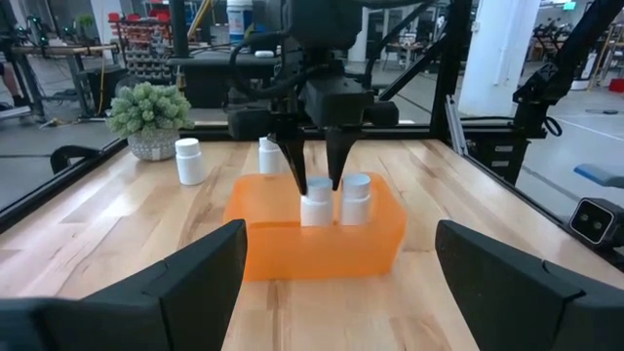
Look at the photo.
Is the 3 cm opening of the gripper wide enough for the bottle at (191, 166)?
no
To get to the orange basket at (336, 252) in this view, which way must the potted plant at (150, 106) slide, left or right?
right
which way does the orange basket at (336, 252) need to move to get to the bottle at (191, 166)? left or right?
left
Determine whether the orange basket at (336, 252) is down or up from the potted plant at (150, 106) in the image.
down
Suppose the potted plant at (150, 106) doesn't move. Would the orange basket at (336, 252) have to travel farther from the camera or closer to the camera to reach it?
farther
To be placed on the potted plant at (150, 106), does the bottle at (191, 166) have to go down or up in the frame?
up
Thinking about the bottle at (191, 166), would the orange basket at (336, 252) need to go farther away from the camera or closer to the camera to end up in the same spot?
farther
